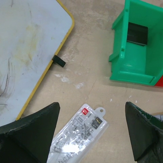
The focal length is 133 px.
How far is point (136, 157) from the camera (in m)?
0.10
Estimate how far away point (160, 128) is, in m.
0.07
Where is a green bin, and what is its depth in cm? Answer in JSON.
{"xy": [138, 68], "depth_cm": 36.6}
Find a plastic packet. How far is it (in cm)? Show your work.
Location: (78, 136)
Opposite edges: (64, 126), (90, 148)
Apparent size = √((90 − 64)² + (148 − 126)²) = 34 px
Physical size ≈ 8.1 cm
Depth = focal length × physical size ÷ apparent size = 133 × 8.1 ÷ 34 = 31.7 cm
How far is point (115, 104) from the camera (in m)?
0.34
